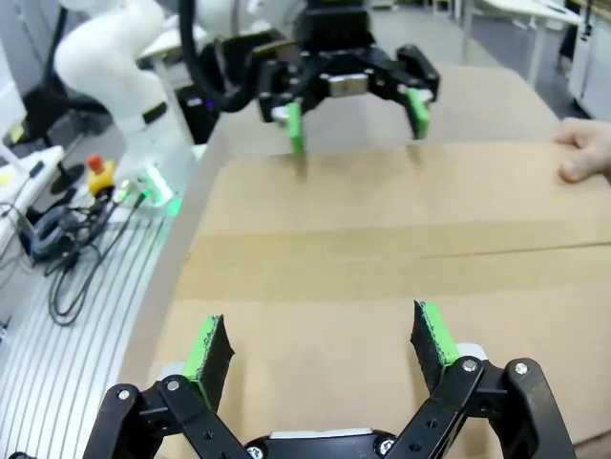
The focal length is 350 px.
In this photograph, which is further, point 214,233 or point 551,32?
point 551,32

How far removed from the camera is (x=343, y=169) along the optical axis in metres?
0.268

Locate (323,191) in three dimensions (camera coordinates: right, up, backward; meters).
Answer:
(0.013, 0.034, -0.255)

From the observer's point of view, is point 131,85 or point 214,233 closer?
point 214,233

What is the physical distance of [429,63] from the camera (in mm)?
257

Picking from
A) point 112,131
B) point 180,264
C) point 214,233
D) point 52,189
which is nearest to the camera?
point 214,233

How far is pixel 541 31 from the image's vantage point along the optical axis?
115.7 centimetres

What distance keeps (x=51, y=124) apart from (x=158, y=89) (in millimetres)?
2146

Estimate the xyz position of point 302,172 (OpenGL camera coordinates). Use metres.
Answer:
(-0.003, 0.052, -0.274)

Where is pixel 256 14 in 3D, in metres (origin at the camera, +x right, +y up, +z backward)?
(-0.053, 0.235, -0.314)

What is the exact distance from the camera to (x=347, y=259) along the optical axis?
21.1 cm

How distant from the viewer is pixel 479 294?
0.179 m

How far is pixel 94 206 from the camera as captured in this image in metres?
0.677

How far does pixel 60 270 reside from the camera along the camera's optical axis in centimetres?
58.1

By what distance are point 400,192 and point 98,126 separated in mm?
3361

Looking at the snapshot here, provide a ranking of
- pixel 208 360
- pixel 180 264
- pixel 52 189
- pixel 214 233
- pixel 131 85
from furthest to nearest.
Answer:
pixel 52 189
pixel 131 85
pixel 180 264
pixel 214 233
pixel 208 360

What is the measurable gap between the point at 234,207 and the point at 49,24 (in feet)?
13.029

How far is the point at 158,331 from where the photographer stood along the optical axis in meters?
0.322

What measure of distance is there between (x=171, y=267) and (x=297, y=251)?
0.215m

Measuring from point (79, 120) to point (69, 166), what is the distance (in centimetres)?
57.3

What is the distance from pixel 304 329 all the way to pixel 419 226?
0.102 m

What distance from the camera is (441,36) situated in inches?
106.96
